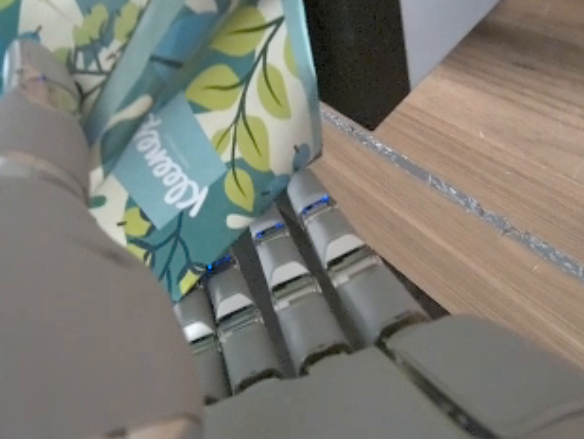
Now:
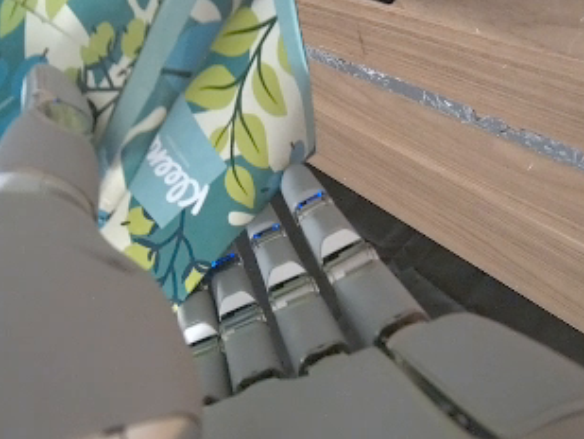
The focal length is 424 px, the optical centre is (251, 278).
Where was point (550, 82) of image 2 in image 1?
[555, 199]
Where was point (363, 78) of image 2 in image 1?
[371, 148]
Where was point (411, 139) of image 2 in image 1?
[417, 212]
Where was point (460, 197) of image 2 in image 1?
[466, 275]
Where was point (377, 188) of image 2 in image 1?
[385, 245]
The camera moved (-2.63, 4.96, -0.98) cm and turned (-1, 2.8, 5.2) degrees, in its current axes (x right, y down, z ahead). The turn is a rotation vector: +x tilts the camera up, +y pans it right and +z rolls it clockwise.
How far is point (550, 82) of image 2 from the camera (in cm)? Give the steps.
Match in image 1: (555, 199)
Lens distortion: small, but non-square pixels can throw off triangulation
Depth by eye ≈ 26.0 cm
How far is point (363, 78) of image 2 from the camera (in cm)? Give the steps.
Match in image 1: (371, 148)
Lens distortion: small, but non-square pixels can throw off triangulation
Depth by eye ≈ 41.0 cm
